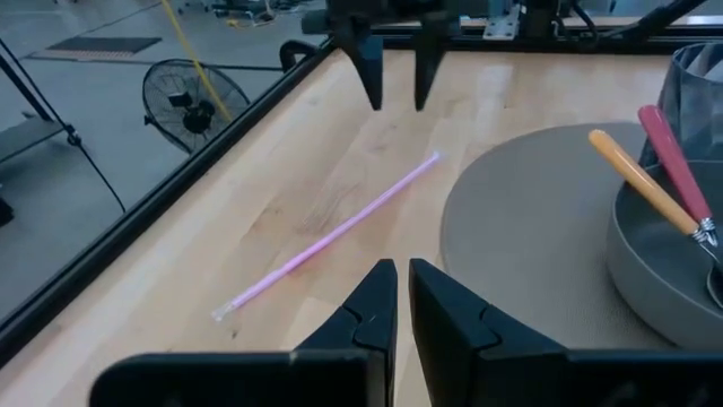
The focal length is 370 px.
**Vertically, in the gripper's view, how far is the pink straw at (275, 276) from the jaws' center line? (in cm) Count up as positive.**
-11

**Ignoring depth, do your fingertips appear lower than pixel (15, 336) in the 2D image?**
Nope.

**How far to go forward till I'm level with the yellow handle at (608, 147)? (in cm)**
18

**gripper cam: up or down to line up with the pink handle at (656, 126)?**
up

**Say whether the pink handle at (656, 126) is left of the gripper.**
Nope.

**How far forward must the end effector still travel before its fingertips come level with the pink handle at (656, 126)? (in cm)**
19

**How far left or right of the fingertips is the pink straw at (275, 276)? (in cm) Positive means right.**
-9

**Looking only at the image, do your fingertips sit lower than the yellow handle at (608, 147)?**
Yep.

